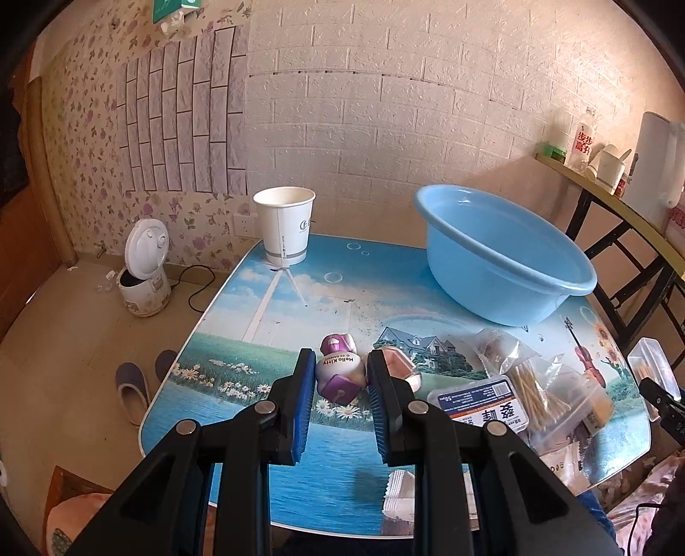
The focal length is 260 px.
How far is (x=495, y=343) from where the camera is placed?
201 mm

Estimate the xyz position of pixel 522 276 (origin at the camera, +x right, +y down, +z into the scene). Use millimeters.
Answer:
(149, -12, 181)

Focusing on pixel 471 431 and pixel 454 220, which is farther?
pixel 454 220

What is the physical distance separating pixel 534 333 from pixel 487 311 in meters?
0.087

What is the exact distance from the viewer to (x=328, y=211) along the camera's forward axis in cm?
80.4

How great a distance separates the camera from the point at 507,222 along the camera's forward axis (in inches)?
13.97

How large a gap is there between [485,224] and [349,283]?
24.9cm

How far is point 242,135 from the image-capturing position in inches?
26.33

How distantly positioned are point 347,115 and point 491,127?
406 millimetres

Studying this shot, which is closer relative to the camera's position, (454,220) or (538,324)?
(538,324)

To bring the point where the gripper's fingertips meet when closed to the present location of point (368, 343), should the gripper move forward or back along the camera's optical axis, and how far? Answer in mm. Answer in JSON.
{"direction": "forward", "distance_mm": 106}

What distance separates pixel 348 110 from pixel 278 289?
0.584 metres

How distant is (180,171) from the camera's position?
0.760 metres

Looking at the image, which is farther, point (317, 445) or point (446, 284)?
point (446, 284)

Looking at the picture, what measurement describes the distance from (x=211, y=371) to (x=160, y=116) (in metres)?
0.969

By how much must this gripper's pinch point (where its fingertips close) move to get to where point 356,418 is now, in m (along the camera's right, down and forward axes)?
(0.011, 0.060, 0.048)

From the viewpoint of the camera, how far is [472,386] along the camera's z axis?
175 millimetres

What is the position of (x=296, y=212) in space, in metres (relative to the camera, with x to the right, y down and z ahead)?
(-0.050, -0.086, 0.281)

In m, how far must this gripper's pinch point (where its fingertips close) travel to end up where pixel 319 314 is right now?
0.133

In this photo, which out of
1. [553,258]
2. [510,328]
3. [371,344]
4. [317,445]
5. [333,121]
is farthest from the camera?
[333,121]

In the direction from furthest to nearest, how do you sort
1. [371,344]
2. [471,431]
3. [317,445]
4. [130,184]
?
[130,184] > [371,344] > [317,445] > [471,431]

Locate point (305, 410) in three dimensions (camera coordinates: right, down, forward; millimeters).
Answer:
(-13, 42, 84)

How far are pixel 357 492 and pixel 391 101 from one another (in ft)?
2.541

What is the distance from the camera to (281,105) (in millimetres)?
602

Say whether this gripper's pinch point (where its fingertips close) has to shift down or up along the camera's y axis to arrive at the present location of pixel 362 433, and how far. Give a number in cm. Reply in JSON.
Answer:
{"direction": "down", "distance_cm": 6.8}

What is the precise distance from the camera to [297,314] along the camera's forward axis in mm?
260

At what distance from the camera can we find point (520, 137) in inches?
21.13
